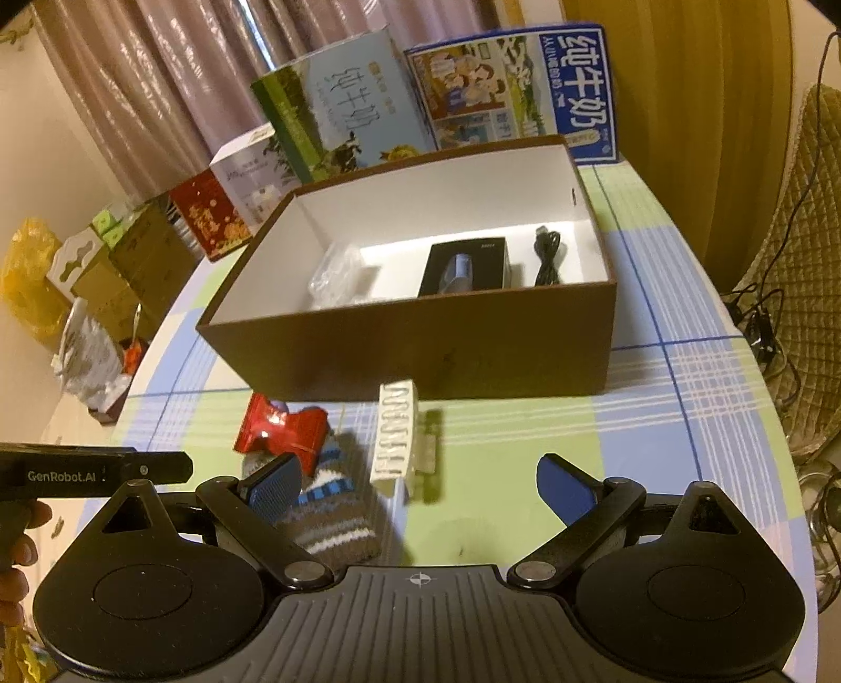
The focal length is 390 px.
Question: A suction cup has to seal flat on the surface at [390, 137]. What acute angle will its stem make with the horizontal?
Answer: 1°

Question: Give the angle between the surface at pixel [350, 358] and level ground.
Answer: 90°

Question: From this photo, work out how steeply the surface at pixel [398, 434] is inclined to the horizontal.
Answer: 4°

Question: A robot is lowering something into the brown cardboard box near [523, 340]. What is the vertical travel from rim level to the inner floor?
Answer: 0.116 metres

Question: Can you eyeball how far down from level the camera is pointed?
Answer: 46°

